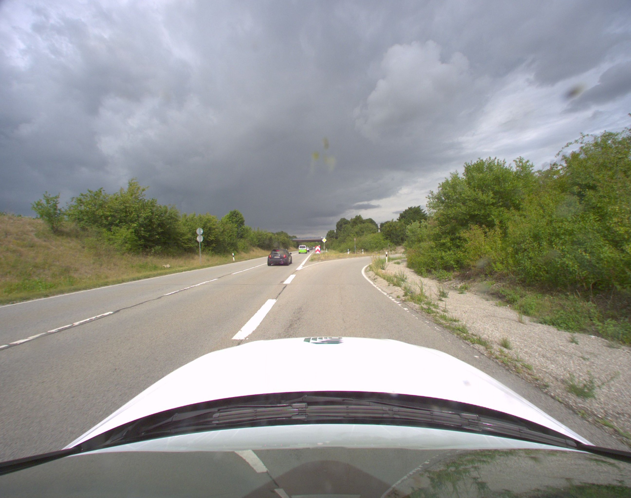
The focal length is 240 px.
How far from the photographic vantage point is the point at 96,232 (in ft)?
59.9

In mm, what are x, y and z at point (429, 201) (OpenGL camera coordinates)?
(6453, 2651, -13881)

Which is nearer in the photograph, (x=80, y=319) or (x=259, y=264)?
(x=80, y=319)

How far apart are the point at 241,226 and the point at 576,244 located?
44916 mm

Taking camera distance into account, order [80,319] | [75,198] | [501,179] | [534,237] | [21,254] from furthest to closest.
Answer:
1. [75,198]
2. [21,254]
3. [501,179]
4. [534,237]
5. [80,319]

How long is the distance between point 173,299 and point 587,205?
12.6 metres

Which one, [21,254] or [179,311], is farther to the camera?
[21,254]

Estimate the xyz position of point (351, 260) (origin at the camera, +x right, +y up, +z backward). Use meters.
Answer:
(3.36, -1.34, -25.27)

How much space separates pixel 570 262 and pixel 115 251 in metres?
23.9

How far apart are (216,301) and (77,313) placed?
3.00 meters

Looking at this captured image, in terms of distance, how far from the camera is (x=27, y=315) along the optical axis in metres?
5.42

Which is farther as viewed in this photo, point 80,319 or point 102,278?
point 102,278

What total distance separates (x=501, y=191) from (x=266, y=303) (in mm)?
11441

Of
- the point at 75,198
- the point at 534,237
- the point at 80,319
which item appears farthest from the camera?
the point at 75,198

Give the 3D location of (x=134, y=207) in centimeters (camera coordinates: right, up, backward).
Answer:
(-1500, 319, -1916)

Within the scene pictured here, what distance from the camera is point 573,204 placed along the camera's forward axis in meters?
7.16

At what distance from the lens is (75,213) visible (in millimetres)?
17412

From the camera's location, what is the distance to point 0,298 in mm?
7651

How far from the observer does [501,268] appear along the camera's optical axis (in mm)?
8011

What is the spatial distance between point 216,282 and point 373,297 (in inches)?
275

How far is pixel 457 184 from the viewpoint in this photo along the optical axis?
11982 millimetres

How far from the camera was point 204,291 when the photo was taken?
8.35m

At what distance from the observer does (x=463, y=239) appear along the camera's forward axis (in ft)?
39.1
